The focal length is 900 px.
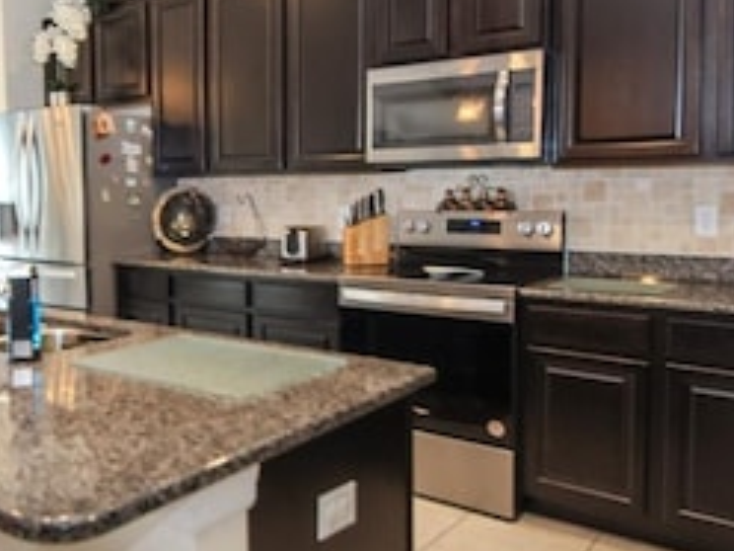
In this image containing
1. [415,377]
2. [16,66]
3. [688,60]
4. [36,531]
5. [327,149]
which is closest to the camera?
[36,531]

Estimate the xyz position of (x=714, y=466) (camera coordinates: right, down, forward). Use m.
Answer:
(1.10, 0.64, 3.23)

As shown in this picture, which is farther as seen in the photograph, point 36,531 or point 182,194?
point 182,194

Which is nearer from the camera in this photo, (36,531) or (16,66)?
(36,531)

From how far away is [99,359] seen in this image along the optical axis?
190 cm

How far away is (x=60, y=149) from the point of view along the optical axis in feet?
15.3

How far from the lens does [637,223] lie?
3.97m

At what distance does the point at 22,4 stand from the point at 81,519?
16.4ft

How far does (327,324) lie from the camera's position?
3975 millimetres

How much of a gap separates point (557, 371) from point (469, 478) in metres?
0.55

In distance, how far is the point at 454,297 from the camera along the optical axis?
11.9 feet

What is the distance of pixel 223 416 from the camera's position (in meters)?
1.42

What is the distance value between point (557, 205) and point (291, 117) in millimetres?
1281

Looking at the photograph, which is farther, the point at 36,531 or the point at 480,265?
the point at 480,265

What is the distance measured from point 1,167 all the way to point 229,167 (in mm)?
1393

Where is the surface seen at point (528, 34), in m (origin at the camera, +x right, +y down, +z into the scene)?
(0.56, -0.88, 3.71)

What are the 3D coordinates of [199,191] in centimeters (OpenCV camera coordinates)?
(-96, -48, 515)

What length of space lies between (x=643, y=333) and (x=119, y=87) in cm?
313

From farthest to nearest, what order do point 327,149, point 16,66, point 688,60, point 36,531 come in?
point 16,66
point 327,149
point 688,60
point 36,531

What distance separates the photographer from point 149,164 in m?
4.94

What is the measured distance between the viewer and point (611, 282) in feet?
12.3

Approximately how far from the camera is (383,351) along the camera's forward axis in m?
3.82

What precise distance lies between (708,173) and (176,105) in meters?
2.54
